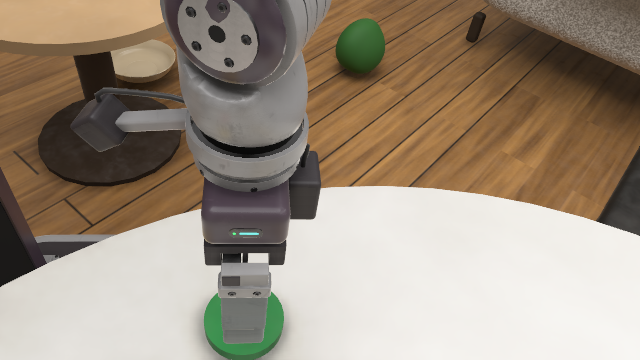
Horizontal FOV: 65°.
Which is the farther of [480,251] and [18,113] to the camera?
[18,113]

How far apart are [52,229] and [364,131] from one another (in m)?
1.051

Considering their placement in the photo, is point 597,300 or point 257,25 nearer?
point 257,25

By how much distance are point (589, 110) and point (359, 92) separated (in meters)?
0.967

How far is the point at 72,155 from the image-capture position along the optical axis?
5.107 ft

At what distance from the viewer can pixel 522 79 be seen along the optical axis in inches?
86.59

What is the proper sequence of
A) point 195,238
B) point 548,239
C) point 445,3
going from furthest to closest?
1. point 445,3
2. point 548,239
3. point 195,238

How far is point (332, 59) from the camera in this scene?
7.018 feet

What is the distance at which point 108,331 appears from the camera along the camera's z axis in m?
0.434

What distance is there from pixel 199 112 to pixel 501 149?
176.3 centimetres

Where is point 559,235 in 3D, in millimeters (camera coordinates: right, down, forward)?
(271, 63, 570)

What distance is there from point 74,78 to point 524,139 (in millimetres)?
1692

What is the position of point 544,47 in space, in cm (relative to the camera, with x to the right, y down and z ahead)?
(107.6, -63.5, 241.9)

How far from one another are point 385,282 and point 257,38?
1.136ft

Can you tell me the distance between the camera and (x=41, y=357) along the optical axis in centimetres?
41.3

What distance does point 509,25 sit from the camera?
8.315 feet

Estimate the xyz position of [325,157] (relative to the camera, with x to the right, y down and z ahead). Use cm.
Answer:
(1.9, -7.7, 171.7)

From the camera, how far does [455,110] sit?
78.23 inches

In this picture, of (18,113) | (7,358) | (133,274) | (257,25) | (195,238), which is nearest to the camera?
(257,25)

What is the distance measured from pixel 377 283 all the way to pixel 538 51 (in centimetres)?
224.0

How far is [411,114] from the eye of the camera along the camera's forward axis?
1.937m

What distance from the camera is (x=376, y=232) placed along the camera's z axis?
543 millimetres

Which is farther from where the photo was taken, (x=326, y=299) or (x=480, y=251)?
(x=480, y=251)
